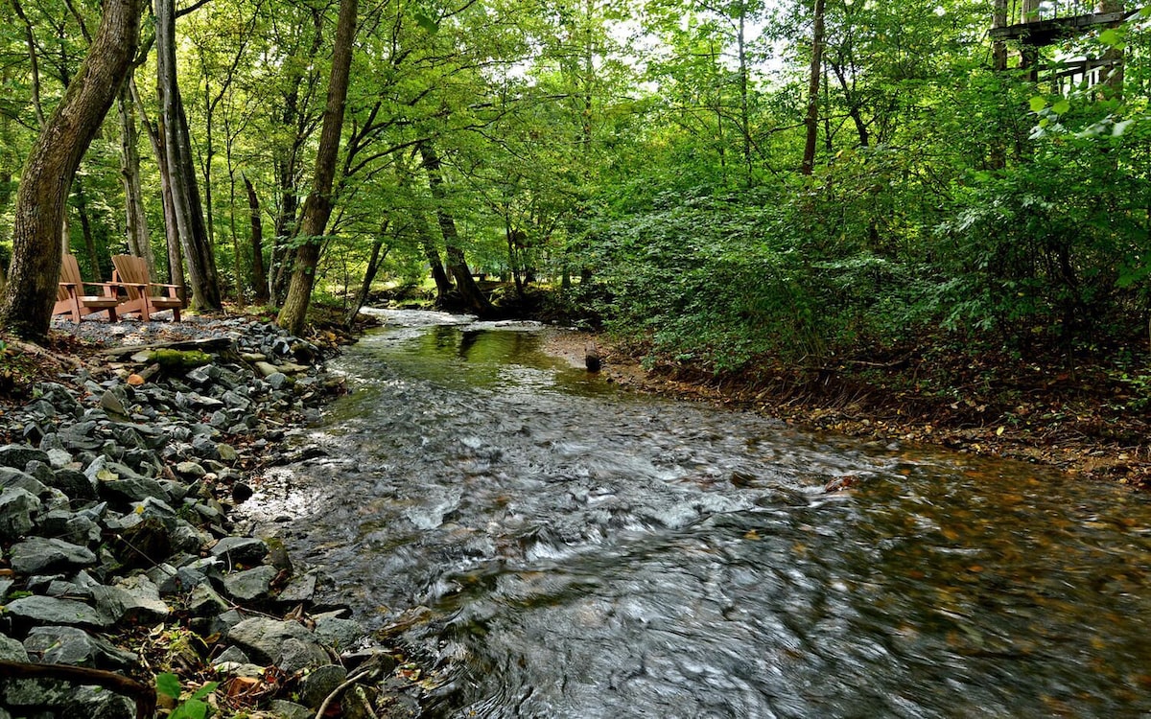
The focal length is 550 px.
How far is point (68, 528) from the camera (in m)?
2.850
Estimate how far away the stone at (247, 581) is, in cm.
314.8
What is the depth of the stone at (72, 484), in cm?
339.5
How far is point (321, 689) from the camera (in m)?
2.324
